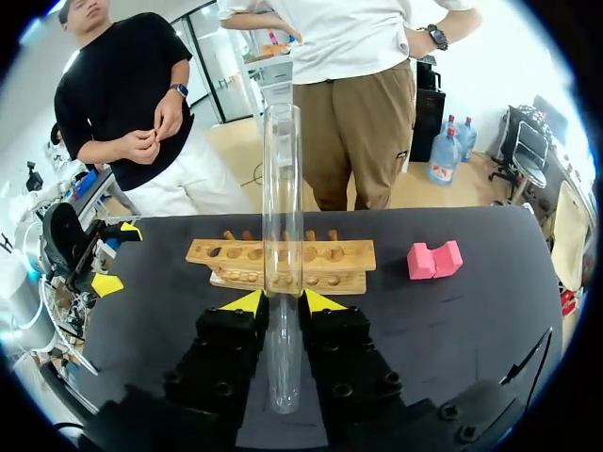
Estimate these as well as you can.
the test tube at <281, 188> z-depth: 3.8 inches.
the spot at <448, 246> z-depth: 8.9 inches.
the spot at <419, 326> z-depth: 7.8 inches.
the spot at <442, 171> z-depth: 45.9 inches.
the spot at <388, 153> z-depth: 20.1 inches.
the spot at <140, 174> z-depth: 19.1 inches.
